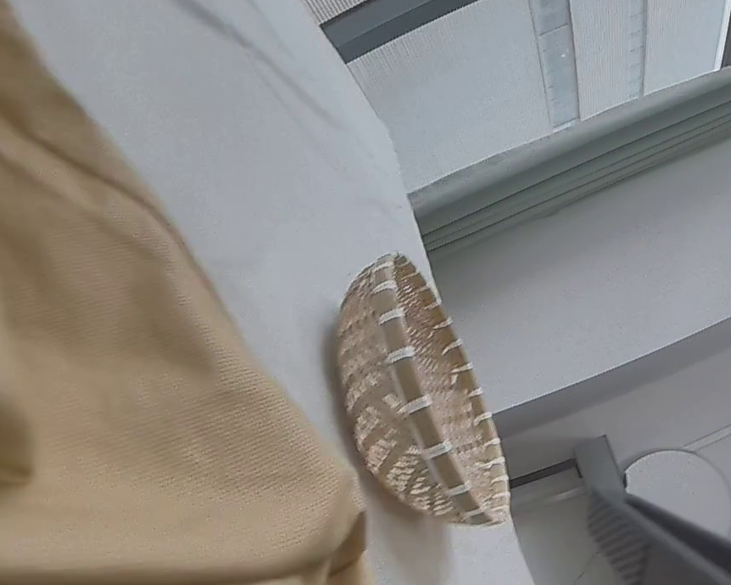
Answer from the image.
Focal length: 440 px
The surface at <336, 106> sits 81 cm from the camera.
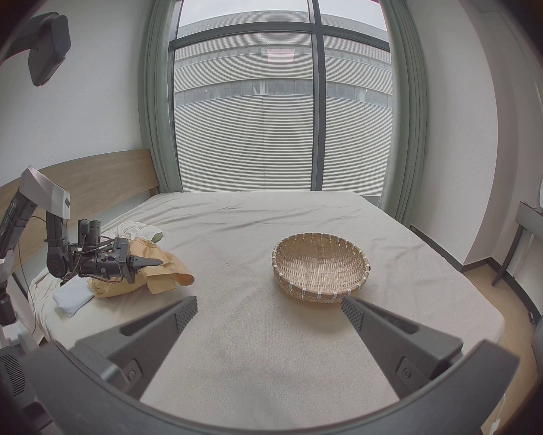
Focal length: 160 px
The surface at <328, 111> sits 115 cm from the camera.
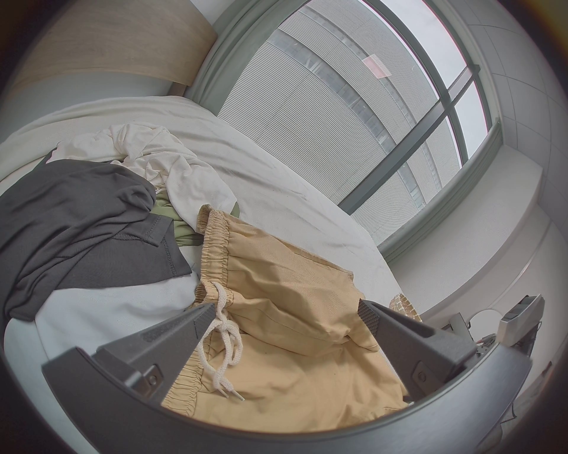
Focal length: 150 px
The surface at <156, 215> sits 17 cm from the camera.
